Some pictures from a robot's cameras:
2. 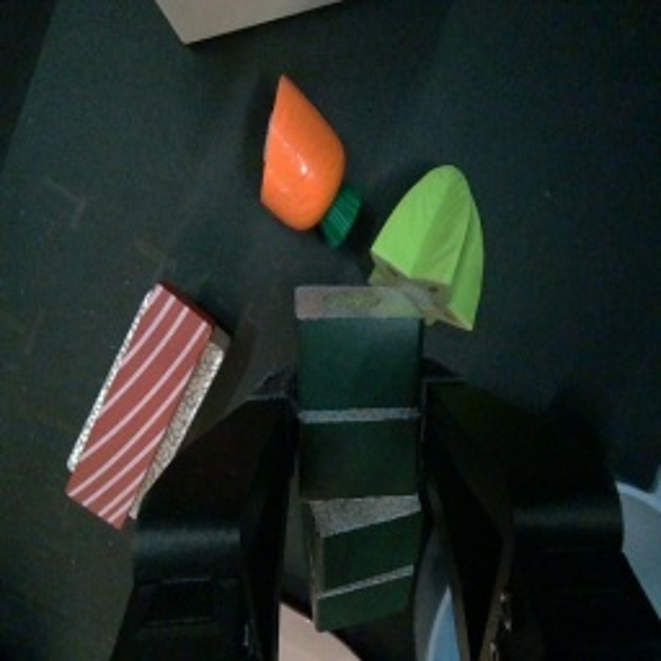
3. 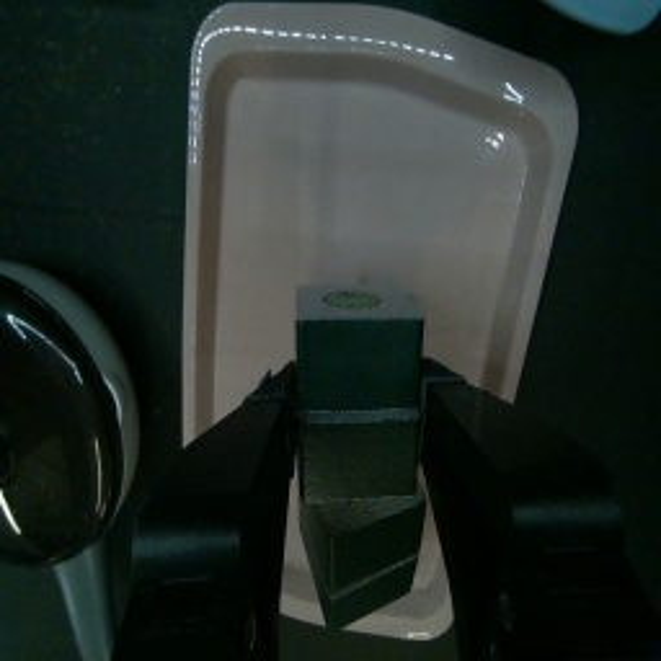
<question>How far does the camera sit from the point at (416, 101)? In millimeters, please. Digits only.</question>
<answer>152</answer>
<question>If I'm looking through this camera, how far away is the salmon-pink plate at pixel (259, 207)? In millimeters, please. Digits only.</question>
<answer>169</answer>
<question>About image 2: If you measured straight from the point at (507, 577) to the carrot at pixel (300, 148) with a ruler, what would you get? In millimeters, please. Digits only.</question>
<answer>129</answer>
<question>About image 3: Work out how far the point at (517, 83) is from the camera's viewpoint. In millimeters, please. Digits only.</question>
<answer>143</answer>
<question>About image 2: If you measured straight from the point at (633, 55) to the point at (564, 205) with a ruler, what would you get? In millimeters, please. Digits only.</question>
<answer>64</answer>
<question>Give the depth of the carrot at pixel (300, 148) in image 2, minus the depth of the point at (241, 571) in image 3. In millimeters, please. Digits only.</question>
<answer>88</answer>
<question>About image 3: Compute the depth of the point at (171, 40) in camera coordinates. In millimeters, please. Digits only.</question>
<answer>158</answer>
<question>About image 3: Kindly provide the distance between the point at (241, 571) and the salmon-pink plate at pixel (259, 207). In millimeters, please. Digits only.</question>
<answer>121</answer>
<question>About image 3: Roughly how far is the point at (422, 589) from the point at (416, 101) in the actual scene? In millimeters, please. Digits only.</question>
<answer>176</answer>
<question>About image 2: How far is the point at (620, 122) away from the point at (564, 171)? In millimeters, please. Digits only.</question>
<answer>35</answer>
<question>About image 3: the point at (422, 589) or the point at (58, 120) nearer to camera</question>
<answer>point at (58, 120)</answer>
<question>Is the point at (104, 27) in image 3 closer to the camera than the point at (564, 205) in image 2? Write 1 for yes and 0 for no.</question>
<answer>1</answer>
